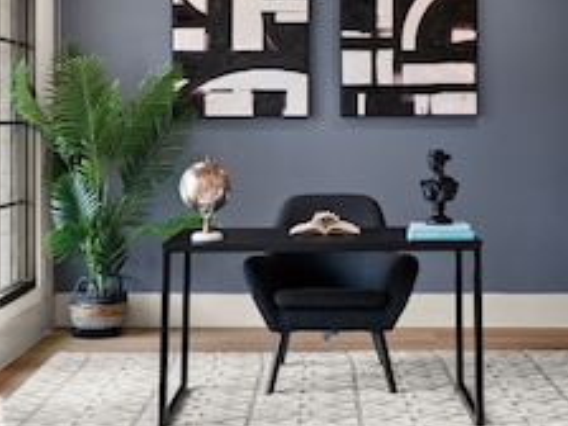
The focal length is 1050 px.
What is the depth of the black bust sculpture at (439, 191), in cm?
446.5
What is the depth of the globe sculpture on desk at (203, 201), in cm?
424.6
